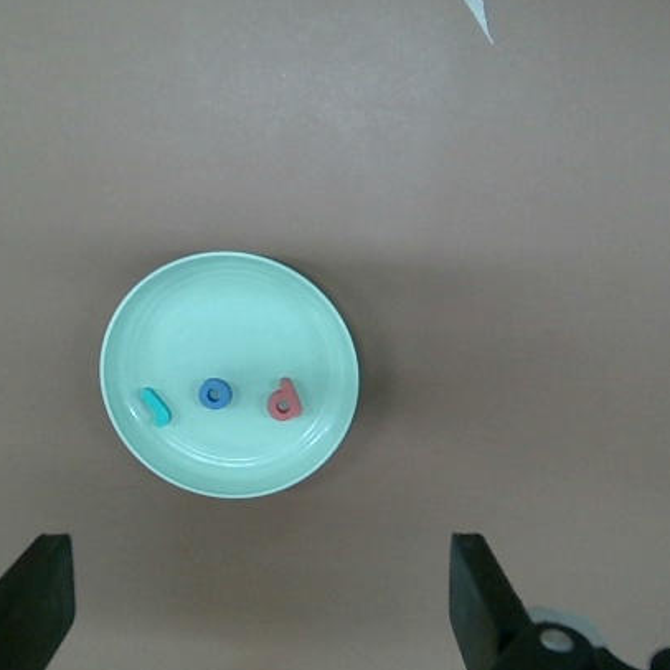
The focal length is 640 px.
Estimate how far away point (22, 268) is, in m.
0.503
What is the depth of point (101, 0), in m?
0.458
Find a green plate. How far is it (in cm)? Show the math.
Location: (235, 316)
Opposite edges: (101, 375), (358, 375)
Size in pixels = 358 - 101 = 257 px
True size ≈ 19.8 cm
Depth = focal length × true size / size in pixels = 640 × 19.8 / 257 = 49.3 cm
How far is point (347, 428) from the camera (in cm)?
49.3
